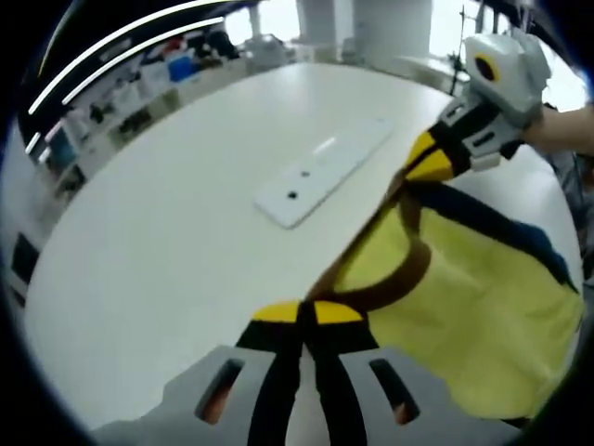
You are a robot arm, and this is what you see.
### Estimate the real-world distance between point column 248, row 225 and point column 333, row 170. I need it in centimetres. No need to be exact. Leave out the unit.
11

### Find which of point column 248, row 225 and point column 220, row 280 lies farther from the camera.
point column 248, row 225

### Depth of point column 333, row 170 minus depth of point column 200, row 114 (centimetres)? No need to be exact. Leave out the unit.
-17

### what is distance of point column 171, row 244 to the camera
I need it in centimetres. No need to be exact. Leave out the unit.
17

